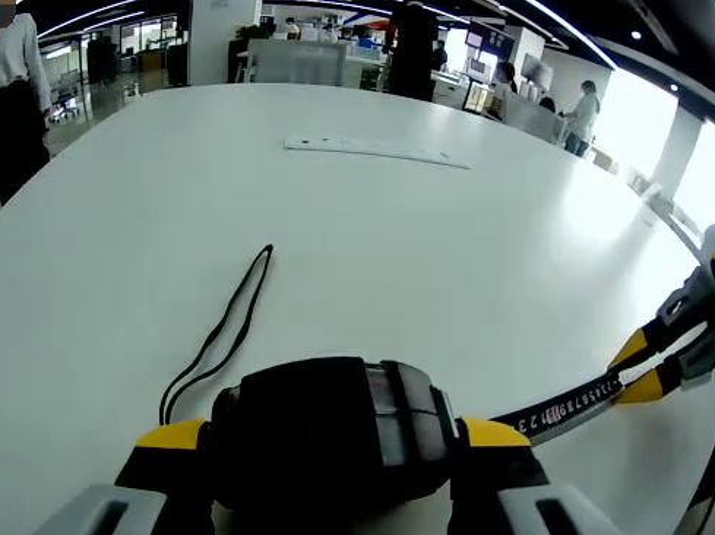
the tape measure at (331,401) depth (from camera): 72 mm
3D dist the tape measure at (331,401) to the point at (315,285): 142 mm
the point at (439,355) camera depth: 185 mm
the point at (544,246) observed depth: 329 mm
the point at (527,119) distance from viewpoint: 1224 mm
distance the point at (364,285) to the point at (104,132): 604 mm
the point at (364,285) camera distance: 219 mm
